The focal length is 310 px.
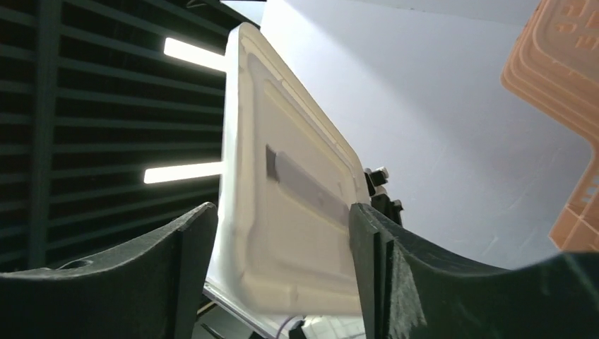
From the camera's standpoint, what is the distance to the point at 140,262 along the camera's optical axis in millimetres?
76

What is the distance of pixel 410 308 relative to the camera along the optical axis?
0.239 ft

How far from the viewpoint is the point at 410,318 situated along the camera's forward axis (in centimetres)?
7.3

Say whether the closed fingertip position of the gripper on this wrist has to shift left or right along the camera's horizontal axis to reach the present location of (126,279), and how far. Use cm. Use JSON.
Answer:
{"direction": "left", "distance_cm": 3.0}

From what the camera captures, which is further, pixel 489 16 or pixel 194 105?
pixel 194 105

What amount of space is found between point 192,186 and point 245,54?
2662 mm

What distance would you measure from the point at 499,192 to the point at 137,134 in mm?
2081

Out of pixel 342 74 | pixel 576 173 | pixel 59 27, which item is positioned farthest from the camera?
pixel 59 27

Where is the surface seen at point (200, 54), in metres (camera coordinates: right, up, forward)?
(-0.695, 0.828, 2.127)

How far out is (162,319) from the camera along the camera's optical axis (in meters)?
0.085

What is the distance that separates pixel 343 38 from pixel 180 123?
1.834m

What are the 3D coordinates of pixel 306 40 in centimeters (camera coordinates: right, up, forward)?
(2.0, 37.6, 86.9)

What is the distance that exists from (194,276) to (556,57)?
51.4cm

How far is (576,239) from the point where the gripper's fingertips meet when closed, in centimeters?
56.3

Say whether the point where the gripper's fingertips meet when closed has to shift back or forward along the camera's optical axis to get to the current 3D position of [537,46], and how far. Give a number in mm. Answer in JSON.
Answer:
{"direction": "forward", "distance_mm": 268}

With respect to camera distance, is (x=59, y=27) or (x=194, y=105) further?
(x=194, y=105)

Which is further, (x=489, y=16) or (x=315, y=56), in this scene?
(x=315, y=56)

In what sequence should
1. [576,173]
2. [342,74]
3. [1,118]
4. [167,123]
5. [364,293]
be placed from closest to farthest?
[364,293] → [576,173] → [342,74] → [1,118] → [167,123]

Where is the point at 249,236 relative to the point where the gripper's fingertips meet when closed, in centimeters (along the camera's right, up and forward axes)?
(-1.7, -1.4, 0.3)

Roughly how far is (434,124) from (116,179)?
201.0 cm

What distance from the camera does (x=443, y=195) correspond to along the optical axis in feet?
2.464

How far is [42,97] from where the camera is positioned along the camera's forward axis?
4.526ft

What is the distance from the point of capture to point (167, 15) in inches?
73.01

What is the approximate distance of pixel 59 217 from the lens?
178.4 centimetres

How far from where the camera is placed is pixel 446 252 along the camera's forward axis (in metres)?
0.082

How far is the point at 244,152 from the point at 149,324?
10.5cm

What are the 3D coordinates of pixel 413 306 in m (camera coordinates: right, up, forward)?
(0.027, -0.031, 0.071)
